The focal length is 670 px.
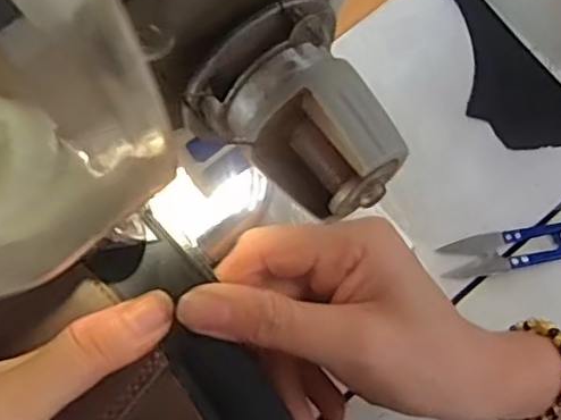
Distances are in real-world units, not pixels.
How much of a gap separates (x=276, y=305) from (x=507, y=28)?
1.035 feet

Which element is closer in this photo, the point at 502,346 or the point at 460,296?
the point at 502,346

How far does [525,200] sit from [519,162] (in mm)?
25

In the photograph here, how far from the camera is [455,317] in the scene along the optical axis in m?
0.24

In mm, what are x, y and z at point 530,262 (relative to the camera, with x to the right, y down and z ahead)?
(154, 32, 394)

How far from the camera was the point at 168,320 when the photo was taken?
0.732ft

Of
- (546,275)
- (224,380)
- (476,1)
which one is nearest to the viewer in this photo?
(224,380)

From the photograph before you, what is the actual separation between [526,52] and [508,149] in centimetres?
7.1

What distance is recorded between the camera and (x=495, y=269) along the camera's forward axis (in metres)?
0.40

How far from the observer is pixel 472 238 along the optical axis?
0.41 meters

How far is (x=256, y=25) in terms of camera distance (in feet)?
0.33

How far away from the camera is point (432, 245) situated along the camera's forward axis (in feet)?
1.36

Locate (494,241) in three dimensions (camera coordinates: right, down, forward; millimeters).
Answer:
(135, 19, 407)

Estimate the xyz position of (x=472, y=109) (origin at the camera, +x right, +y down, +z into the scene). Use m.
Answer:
(0.128, -0.067, 0.434)

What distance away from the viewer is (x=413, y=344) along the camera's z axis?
22.1 cm

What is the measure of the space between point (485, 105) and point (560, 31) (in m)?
0.07

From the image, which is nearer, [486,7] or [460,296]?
[460,296]

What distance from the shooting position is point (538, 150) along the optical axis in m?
0.42

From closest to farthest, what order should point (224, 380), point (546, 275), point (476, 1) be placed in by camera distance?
1. point (224, 380)
2. point (546, 275)
3. point (476, 1)

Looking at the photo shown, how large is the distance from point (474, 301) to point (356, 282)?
0.20m

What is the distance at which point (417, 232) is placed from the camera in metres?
0.42

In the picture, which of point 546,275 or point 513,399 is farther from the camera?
point 546,275

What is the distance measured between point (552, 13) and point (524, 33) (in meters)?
0.04
